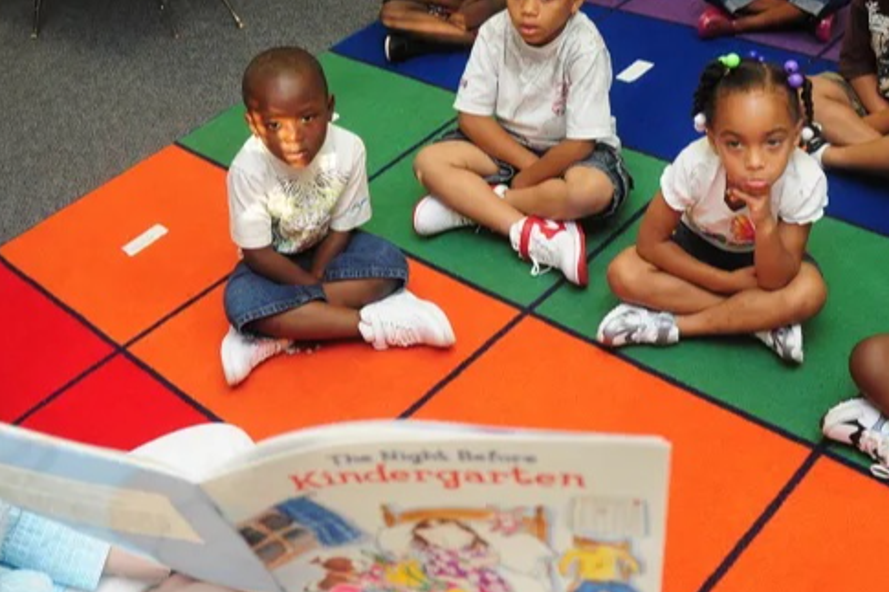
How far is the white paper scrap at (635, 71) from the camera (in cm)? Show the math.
Endpoints: (621, 81), (649, 61)
Physical size ~ 11.1 cm
Apparent size = sqrt((649 - 621)**2 + (81 - 61)**2) = 34 px
Focal length ~ 900 px
Depth = focal length * physical size / apparent size = 900 * 11.1 / 34 = 293.8 cm
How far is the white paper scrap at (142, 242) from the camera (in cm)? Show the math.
Endpoints: (124, 253), (165, 226)
Physical size ~ 13.9 cm
Apparent size = sqrt((165 - 124)**2 + (253 - 226)**2) = 49 px
Depth = focal length * physical size / apparent size = 900 * 13.9 / 49 = 255.3 cm
